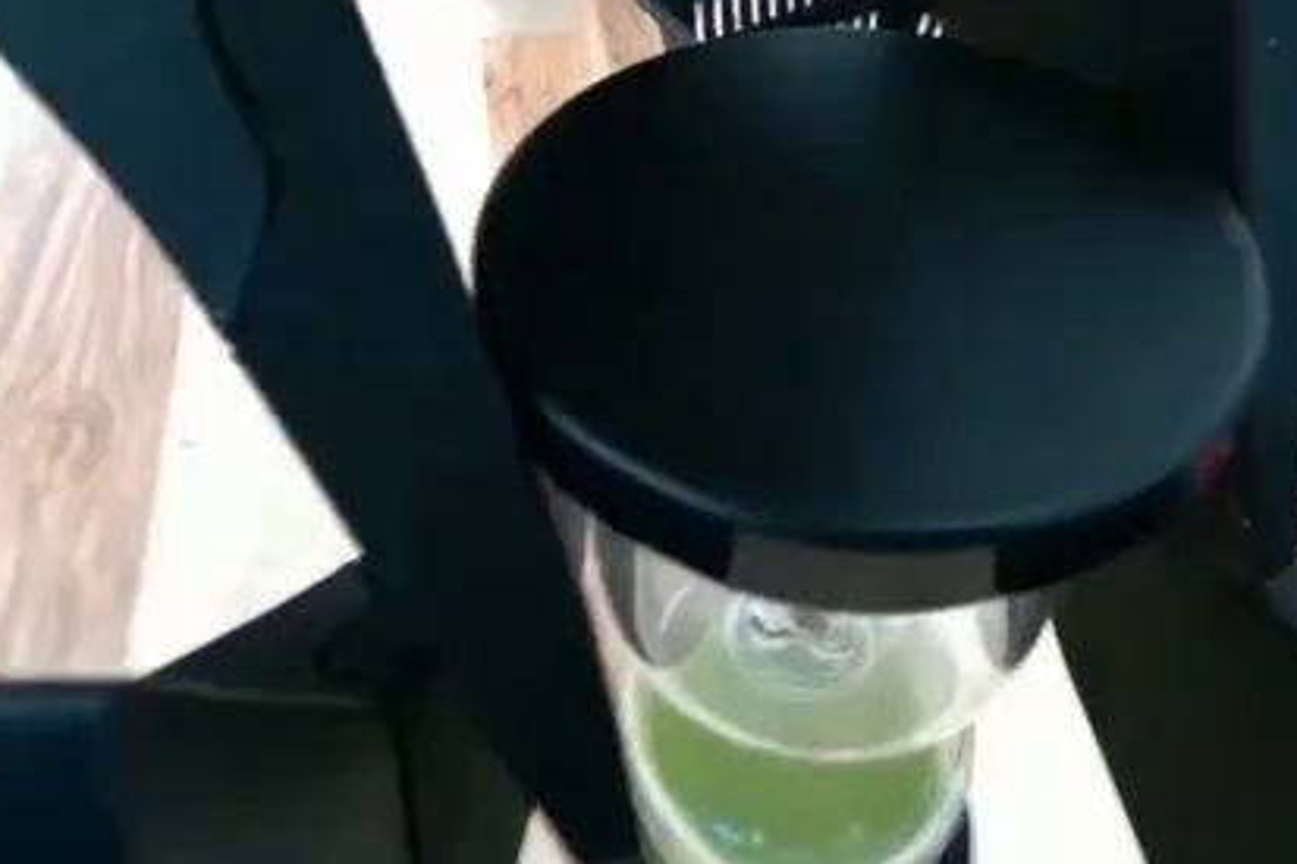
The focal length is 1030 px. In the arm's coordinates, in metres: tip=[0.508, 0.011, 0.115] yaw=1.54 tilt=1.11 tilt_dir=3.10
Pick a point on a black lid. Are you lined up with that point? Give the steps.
Black lid: at (877, 315)
Spot straight below the gripper: (812, 480)
Error right in the image ≈ -0.002 m
Error up in the image ≈ -0.022 m (measured parallel to the ground, though from here the point appears above the landing spot)
Image right, in the arm's axes = (cos(yaw), sin(yaw)) = (cos(1.54), sin(1.54)) = (0.031, 1.000)
Image up, in the arm's axes = (-sin(yaw), cos(yaw)) = (-1.000, 0.031)
Move = error right × image right + error up × image up = -0.002 × (0.031, 1.000) + (-0.022) × (-1.000, 0.031) = (0.022, -0.003) m
Target = tip + move = (0.508, 0.011) + (0.022, -0.003) = (0.530, 0.008) m
Distance to move = √(0.022² + (-0.003)²) = 0.022 m
Lined up (within 0.02 m)? 0.022 ≥ 0.02, so no
